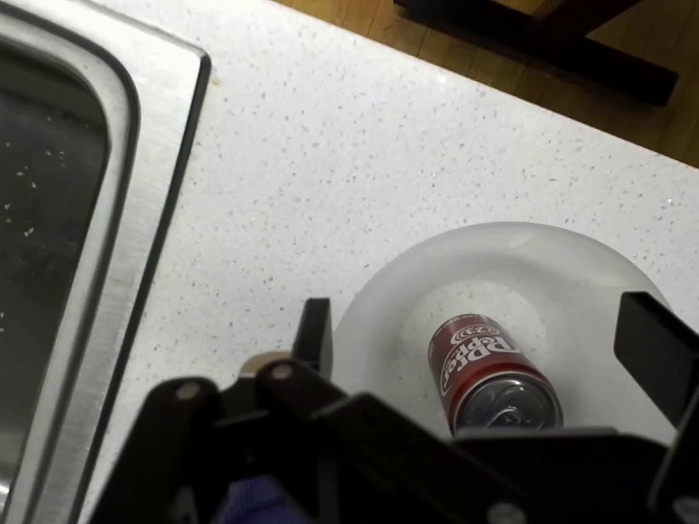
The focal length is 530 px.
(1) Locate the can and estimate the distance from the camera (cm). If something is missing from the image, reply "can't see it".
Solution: (475, 357), 27.8 centimetres
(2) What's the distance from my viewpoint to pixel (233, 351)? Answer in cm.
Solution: 36.8 centimetres from the camera.
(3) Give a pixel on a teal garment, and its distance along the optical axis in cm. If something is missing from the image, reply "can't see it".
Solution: can't see it
